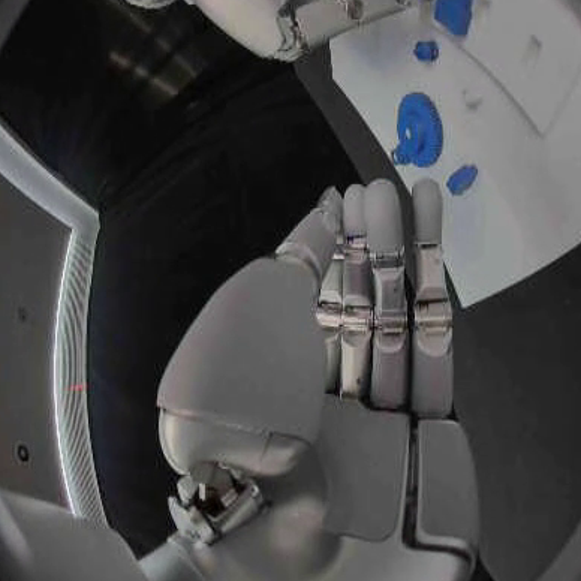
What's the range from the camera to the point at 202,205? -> 0.930 meters.
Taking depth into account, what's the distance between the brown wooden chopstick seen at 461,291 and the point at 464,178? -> Brown wooden chopstick not visible.
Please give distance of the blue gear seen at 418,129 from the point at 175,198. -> 1.197 meters.
